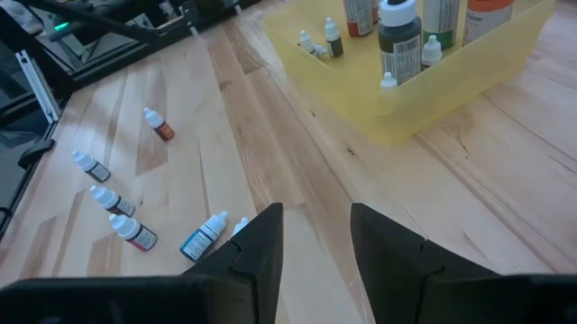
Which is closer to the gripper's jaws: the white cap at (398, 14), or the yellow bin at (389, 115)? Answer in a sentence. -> The yellow bin is closer.
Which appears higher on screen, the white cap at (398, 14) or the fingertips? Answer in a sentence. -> In the frame, the white cap at (398, 14) appears higher than the fingertips.
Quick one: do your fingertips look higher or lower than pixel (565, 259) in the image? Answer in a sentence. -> In the image, the fingertips appear higher than pixel (565, 259).
